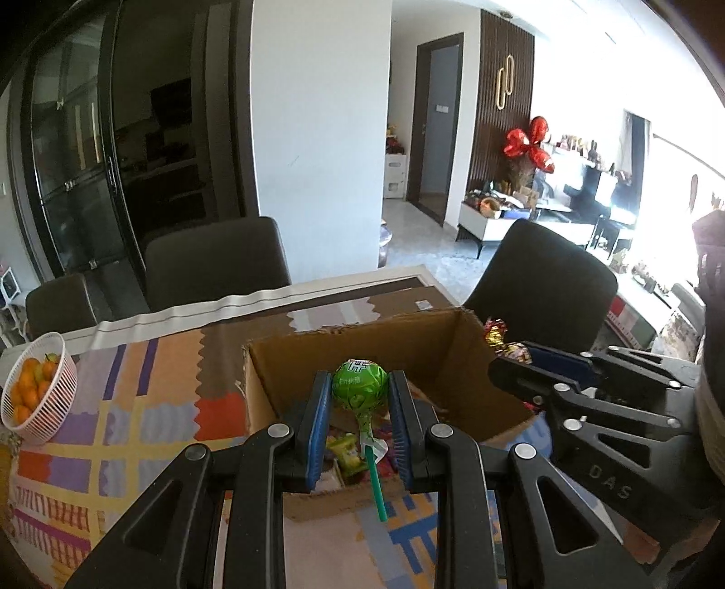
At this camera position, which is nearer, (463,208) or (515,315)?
(515,315)

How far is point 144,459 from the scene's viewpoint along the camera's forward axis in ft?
0.843

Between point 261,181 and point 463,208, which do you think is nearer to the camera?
point 261,181

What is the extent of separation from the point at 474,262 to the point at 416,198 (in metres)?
1.578

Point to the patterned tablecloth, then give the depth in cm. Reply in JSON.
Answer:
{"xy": [149, 407], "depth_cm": 32.3}

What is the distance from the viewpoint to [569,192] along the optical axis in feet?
8.706

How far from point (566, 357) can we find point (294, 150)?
1.221 m

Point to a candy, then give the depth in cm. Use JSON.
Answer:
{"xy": [498, 337], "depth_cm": 14.6}

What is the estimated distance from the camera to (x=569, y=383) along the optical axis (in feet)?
0.315

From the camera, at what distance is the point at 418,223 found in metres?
2.803

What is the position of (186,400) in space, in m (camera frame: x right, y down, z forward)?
(-0.261, 0.139, 0.345)

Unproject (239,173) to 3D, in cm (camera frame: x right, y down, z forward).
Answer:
(-52.0, -58.7, 103.6)

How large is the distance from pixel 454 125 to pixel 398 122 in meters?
1.248

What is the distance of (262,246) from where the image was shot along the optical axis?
0.628m

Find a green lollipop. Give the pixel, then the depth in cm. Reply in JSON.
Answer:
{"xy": [360, 385], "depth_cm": 11.3}

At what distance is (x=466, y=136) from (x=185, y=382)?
2603mm

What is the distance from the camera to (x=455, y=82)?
2124mm

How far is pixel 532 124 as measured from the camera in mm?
1817

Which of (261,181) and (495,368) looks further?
(261,181)

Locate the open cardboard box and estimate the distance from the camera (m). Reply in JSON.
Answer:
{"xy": [362, 349], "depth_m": 0.284}

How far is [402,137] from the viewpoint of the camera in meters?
3.058
